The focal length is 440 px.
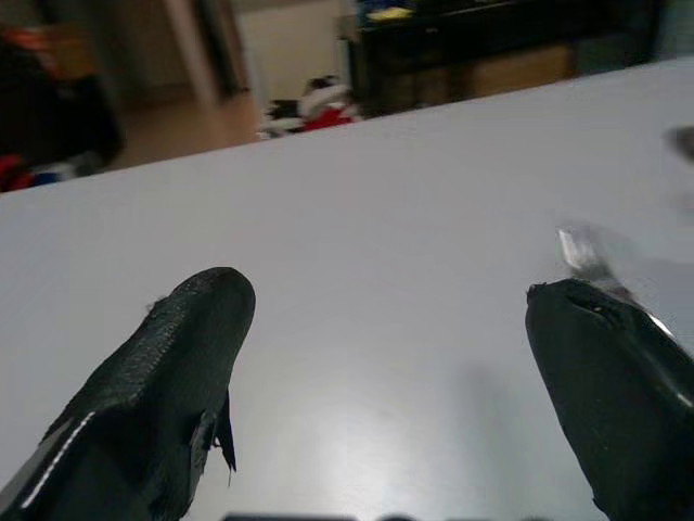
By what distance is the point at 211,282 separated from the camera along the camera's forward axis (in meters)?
0.085

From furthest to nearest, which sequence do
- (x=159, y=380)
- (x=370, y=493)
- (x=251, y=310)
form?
(x=370, y=493) > (x=251, y=310) > (x=159, y=380)

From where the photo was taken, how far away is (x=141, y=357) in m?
0.064

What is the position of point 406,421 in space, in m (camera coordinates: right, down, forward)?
(0.026, 0.077, 0.210)

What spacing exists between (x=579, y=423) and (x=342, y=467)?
0.142 m

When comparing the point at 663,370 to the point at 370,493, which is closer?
the point at 663,370

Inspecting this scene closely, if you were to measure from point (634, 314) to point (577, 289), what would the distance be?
0.042ft

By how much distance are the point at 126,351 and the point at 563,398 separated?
79 mm

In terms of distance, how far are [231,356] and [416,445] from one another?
5.46 inches

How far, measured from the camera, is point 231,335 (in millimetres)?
89

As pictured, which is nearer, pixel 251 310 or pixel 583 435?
pixel 583 435

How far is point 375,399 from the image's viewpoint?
22.4cm

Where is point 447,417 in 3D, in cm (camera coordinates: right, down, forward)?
(4.6, 7.4, 20.8)

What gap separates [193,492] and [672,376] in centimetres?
7.7

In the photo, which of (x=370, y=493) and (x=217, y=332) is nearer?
(x=217, y=332)

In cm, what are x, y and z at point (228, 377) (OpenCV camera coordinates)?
(-2.5, 2.4, 8.9)

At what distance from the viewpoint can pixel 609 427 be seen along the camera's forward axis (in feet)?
0.233

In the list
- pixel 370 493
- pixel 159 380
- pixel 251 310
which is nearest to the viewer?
pixel 159 380

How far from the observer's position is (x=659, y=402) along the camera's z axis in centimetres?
6.2

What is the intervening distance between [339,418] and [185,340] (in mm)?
164

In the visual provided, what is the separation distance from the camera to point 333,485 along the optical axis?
19.1 cm

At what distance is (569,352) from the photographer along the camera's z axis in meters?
0.083

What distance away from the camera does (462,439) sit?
0.198m
